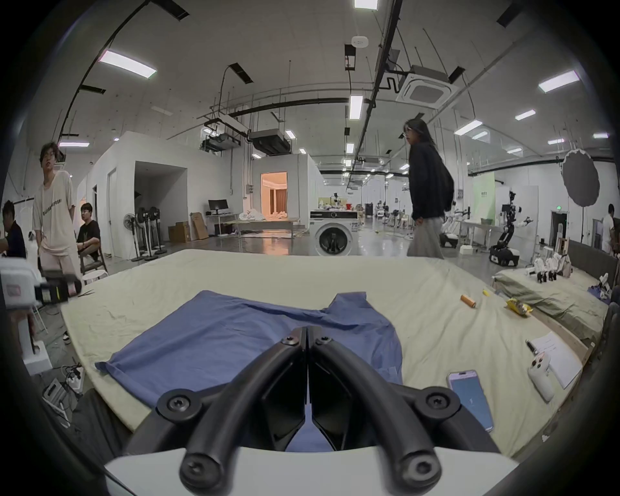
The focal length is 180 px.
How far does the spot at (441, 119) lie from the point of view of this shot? 16 feet
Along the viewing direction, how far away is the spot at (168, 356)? 1 foot
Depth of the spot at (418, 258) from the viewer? 4 feet
